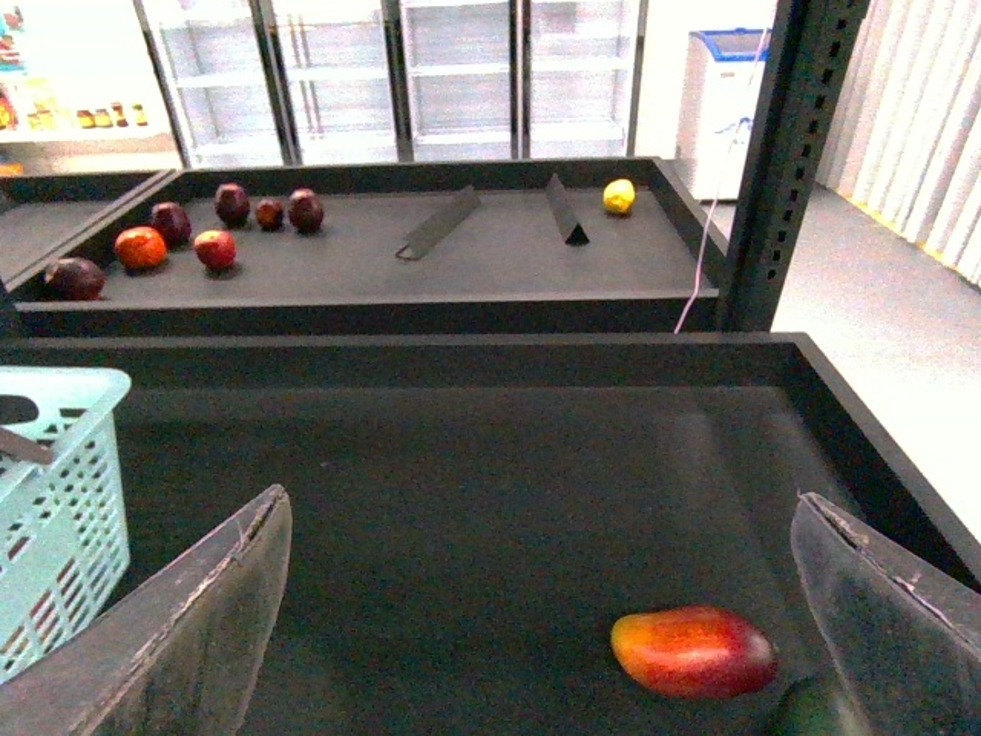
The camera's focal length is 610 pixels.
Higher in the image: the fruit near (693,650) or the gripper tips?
the gripper tips
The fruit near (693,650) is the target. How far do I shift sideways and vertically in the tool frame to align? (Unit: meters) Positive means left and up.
[-0.145, -0.342]
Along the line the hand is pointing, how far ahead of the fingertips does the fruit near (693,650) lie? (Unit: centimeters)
21.8
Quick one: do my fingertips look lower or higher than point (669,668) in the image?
higher
